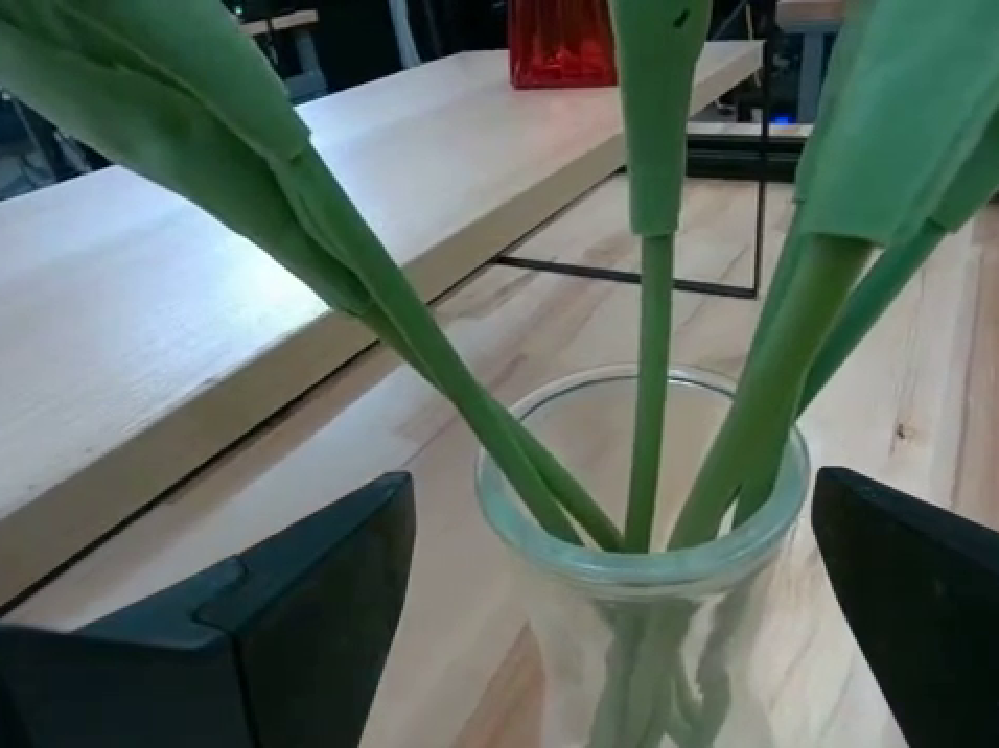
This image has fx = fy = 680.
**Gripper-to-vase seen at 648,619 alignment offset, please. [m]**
0.001m right; 0.002m down

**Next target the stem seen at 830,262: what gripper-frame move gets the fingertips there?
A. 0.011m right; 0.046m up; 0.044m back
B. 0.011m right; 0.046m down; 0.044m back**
A

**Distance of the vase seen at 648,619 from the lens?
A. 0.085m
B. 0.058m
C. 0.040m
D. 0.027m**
A

